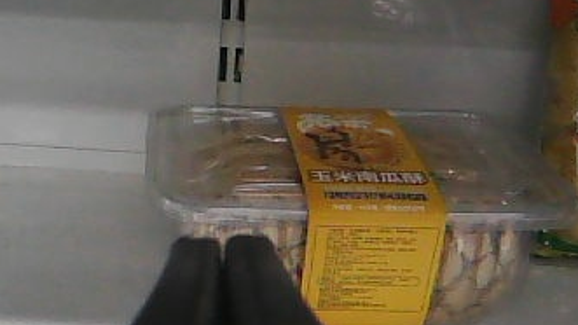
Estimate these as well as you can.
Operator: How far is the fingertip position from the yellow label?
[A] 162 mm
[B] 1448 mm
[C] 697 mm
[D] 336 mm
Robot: D
